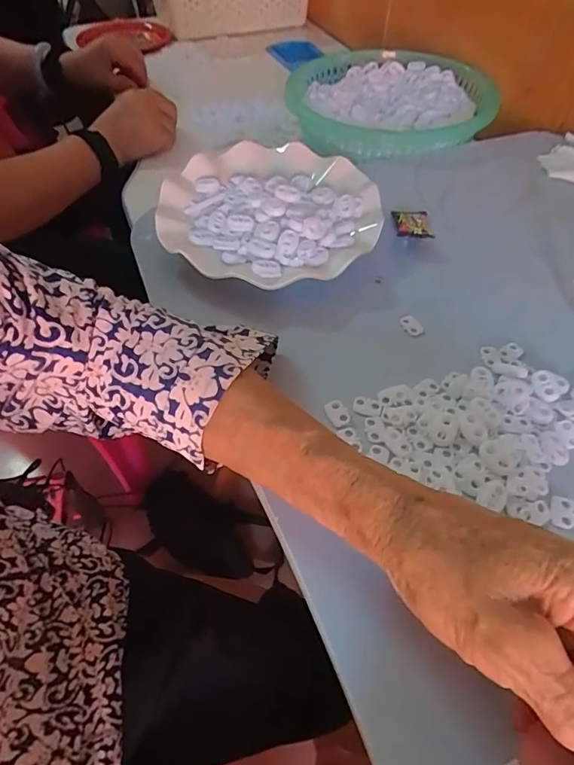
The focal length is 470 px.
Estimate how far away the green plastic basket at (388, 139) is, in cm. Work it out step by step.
Endpoints: (290, 111), (497, 88)
True span ~ 25.3 cm
Span in the image = sqrt((497 - 290)**2 + (111 - 88)**2) = 208 px
Distance = focal length * true span / span in the image = 470 * 25.3 / 208 = 57.2 cm
